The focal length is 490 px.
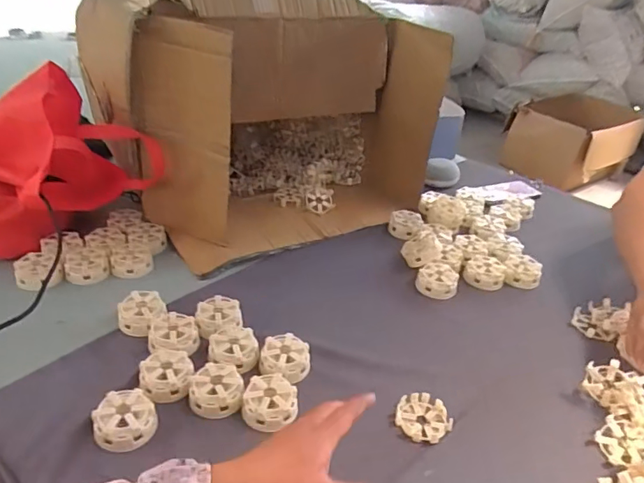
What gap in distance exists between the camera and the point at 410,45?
986 millimetres

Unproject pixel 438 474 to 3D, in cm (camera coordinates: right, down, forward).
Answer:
(13.0, 26.1, 54.8)

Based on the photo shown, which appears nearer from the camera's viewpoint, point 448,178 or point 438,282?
point 438,282

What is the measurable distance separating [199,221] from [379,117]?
484mm

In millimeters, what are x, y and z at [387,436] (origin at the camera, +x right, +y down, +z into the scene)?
(80, 235, 591)

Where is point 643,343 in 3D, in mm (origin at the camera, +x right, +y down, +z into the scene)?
(427, 136, 662)

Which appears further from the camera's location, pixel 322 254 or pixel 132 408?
pixel 322 254

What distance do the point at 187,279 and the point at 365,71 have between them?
57.6cm

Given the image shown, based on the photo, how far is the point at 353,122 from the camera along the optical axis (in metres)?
1.152

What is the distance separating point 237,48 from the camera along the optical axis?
1.007 m

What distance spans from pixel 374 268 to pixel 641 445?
46.1cm

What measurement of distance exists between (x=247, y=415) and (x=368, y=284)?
353 millimetres

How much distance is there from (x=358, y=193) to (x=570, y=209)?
488mm

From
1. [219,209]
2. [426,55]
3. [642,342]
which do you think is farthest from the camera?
[426,55]

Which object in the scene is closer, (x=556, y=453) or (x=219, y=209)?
(x=556, y=453)

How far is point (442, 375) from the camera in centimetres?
68.2

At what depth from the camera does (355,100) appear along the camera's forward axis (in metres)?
1.098

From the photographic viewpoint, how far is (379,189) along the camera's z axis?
1.116 meters

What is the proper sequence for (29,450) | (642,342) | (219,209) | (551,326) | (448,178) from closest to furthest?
(29,450) < (642,342) < (551,326) < (219,209) < (448,178)

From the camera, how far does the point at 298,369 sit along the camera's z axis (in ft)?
2.112

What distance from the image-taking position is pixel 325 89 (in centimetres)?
110.0

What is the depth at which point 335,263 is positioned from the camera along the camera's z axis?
2.973ft

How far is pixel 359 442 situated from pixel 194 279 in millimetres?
405
